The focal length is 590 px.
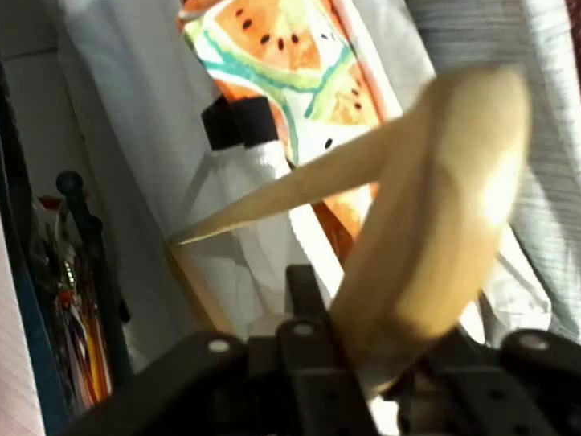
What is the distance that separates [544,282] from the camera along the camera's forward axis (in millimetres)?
359

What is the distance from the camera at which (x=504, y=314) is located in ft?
1.188

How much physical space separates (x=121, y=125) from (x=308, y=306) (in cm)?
45.8

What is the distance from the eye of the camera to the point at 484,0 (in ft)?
1.209

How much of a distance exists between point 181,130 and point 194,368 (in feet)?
1.345

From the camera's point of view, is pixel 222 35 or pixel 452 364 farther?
pixel 222 35

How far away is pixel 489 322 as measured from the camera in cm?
37.2

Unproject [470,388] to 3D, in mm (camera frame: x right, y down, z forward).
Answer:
(30, 29, 102)

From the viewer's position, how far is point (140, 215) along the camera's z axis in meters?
0.632

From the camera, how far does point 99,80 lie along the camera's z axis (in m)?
0.562

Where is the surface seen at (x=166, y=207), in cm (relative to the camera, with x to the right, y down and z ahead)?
(-11.4, -1.0, 53.1)

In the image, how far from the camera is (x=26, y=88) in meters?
0.905

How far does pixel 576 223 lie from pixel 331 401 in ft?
0.972

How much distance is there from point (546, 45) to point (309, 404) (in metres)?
0.314

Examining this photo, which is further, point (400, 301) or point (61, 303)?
point (61, 303)

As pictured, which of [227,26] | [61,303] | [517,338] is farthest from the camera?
[61,303]

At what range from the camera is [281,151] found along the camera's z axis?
34.5cm
